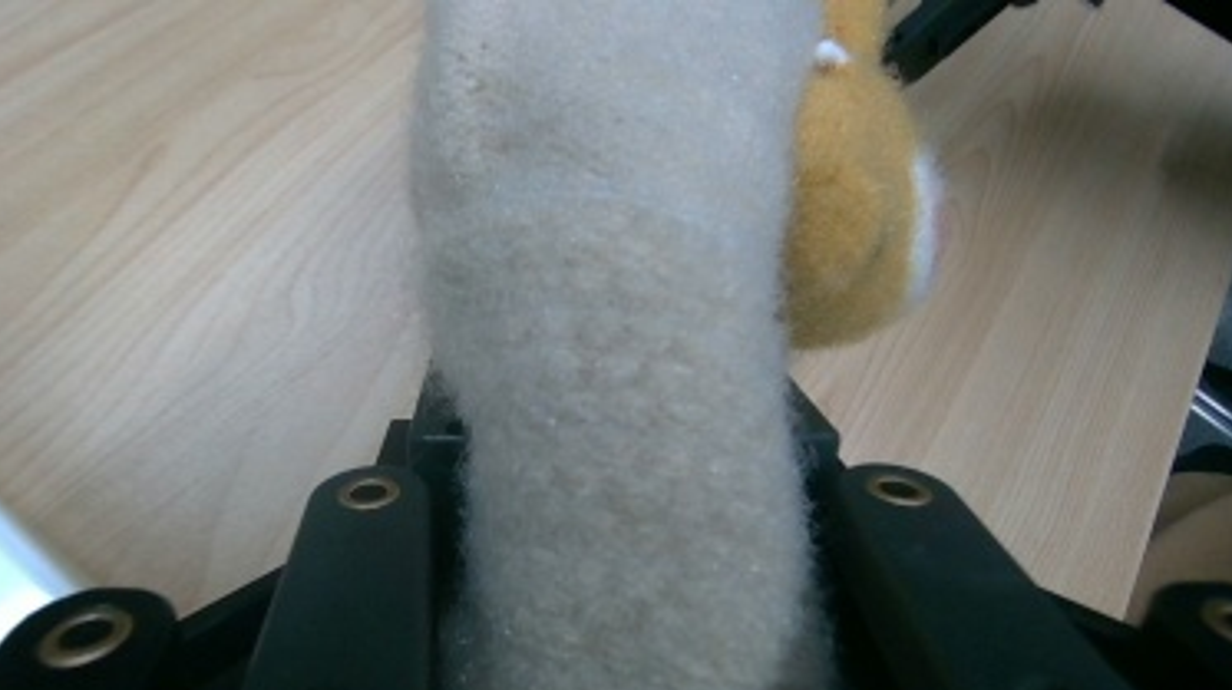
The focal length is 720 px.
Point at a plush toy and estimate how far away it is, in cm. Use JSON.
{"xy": [860, 242], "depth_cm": 9.0}
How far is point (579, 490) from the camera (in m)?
0.068
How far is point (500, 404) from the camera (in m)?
0.074
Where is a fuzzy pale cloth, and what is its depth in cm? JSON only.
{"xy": [635, 635], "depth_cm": 6.4}
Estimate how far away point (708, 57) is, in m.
0.084
